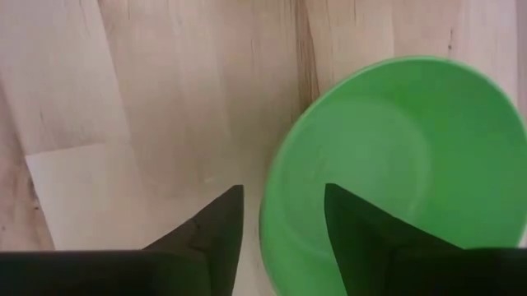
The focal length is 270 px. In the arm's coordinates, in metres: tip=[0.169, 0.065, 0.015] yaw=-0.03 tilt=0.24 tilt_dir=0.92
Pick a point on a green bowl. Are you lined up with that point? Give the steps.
Green bowl: at (410, 135)
Spot straight below the gripper: (277, 181)
Error right in the picture ≈ 0.071 m
Error up in the picture ≈ 0.021 m
Picture right, in the arm's axes = (cos(yaw), sin(yaw)) = (cos(-0.03), sin(-0.03)) = (1.000, -0.030)
Picture up, in the arm's axes = (-sin(yaw), cos(yaw)) = (0.030, 1.000)
Move = error right × picture right + error up × picture up = 0.071 × (1.000, -0.030) + 0.021 × (0.030, 1.000) = (0.072, 0.019) m
Target = tip + move = (0.169, 0.065) + (0.072, 0.019) = (0.241, 0.084) m
Distance to move = √(0.072² + 0.019²) = 0.074 m
Lined up (within 0.02 m)? 0.074 ≥ 0.02, so no
